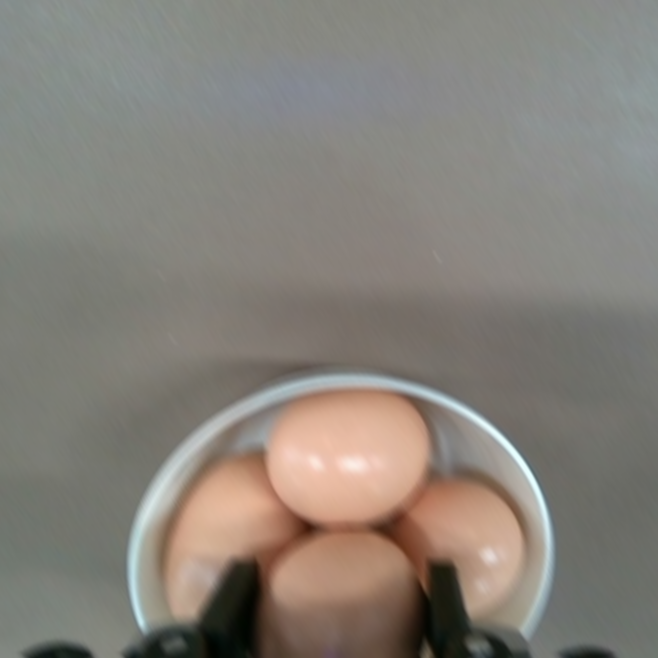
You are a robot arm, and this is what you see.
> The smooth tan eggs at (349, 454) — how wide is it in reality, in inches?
1.7 inches
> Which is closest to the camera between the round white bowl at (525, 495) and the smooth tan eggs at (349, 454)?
the smooth tan eggs
